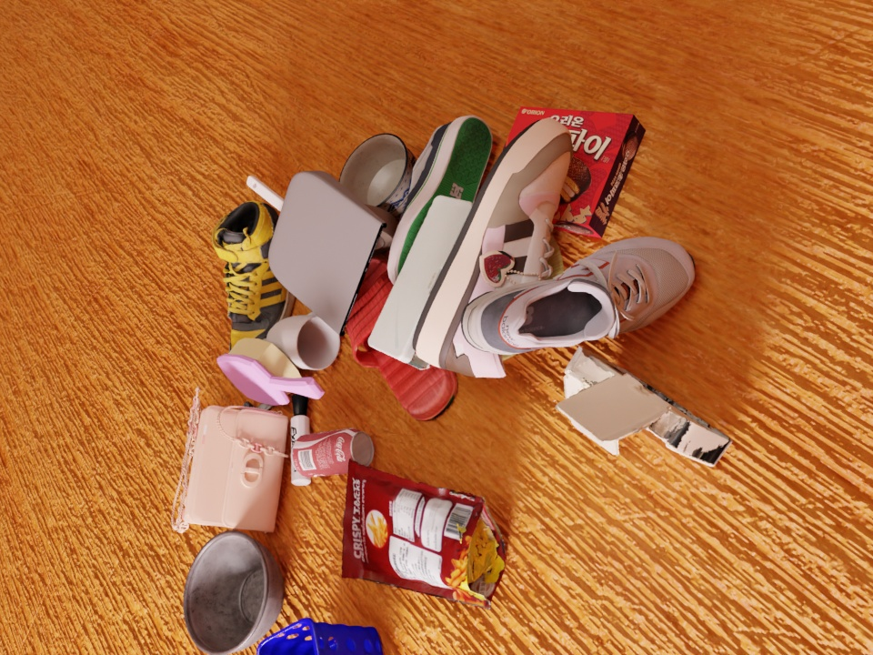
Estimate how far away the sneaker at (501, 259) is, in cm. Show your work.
Edges: (560, 123), (449, 370)
Actual size across the view ≈ 28.6 cm
Apparent size = √((560 - 449)² + (370 - 123)²) = 271 px
Focal length ≈ 830 px
Distance = focal length × actual size / apparent size = 830 × 28.6 / 271 = 87.6 cm
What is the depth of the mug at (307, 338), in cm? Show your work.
Edges: (281, 319), (331, 364)
Actual size across the view ≈ 9.1 cm
Apparent size = √((331 - 281)² + (364 - 319)²) = 67 px
Distance = focal length × actual size / apparent size = 830 × 9.1 / 67 = 112.7 cm
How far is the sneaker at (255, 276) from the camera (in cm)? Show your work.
Edges: (241, 203), (264, 336)
Actual size across the view ≈ 19.1 cm
Apparent size = √((264 - 241)² + (336 - 203)²) = 135 px
Distance = focal length × actual size / apparent size = 830 × 19.1 / 135 = 117.4 cm
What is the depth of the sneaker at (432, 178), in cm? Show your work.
Edges: (459, 117), (394, 281)
Actual size across the view ≈ 22.2 cm
Apparent size = √((459 - 394)² + (281 - 117)²) = 176 px
Distance = focal length × actual size / apparent size = 830 × 22.2 / 176 = 104.7 cm
